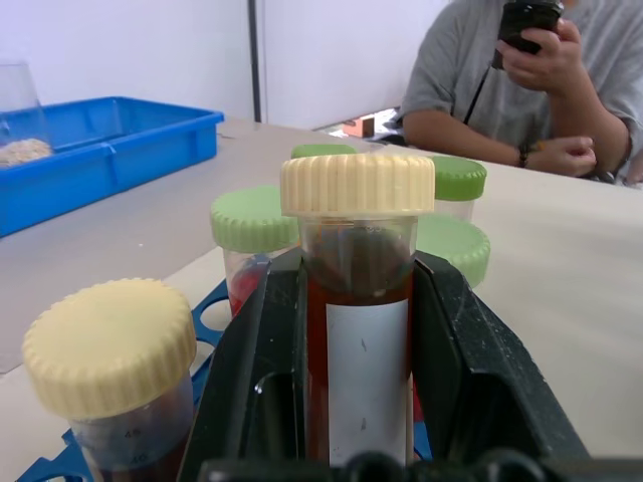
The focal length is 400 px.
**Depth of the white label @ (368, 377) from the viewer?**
3.0 in.

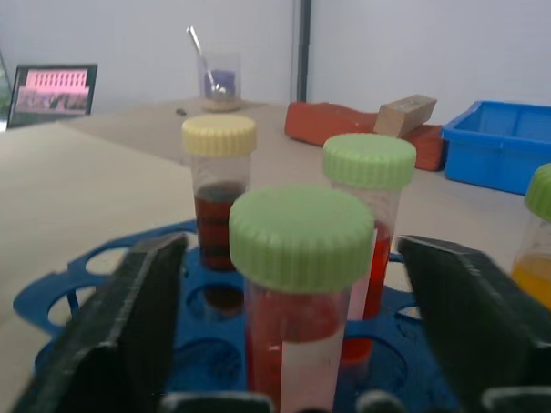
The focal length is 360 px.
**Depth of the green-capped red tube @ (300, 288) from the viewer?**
3.1 in.

